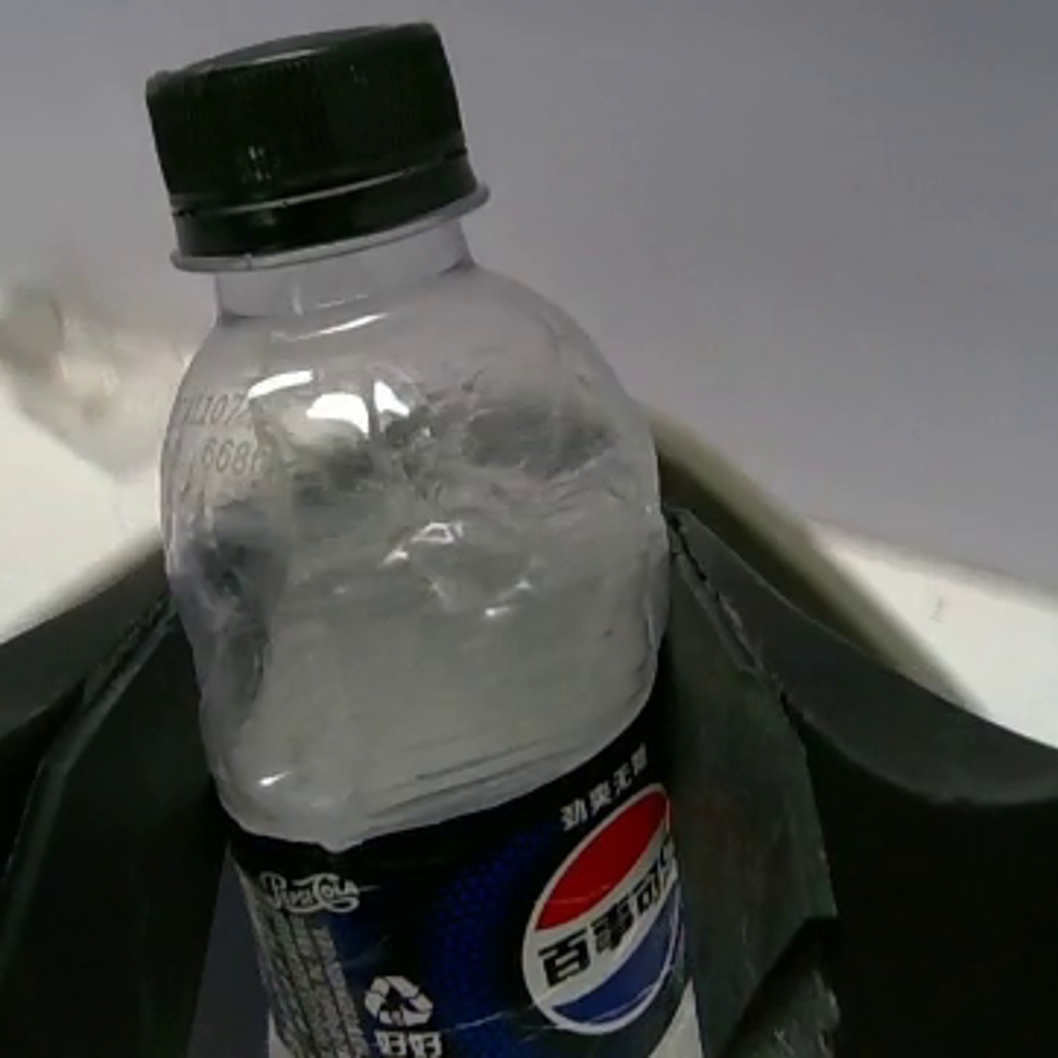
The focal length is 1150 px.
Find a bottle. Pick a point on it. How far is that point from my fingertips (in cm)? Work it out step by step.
Where the fingertips would meet: pixel (460, 530), depth ≈ 14.9 cm
Bottle: pixel (413, 530), depth ≈ 10.5 cm
Forward = object depth - fingertip depth = 10.5 - 14.9 = -4.4 cm
Right of the fingertips ≈ -0.2 cm
Down from the fingertips ≈ -0.5 cm
Distance = √(forward² + right² + down²) = √((-4.4)² + (-0.2)² + (-0.5)²) = 4.4 cm
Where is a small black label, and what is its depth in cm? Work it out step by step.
Pixel: (498, 948)
Edges: (265, 975), (676, 882)
Span in the image = √((676 - 265)² + (975 - 882)²) = 421 px
True span ≈ 4.4 cm
Distance from the camera = focal length · true span / span in the image = 1150 · 4.4 / 421 = 12.0 cm
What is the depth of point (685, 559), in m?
0.12
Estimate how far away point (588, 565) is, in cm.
11.1
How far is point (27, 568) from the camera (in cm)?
66.1
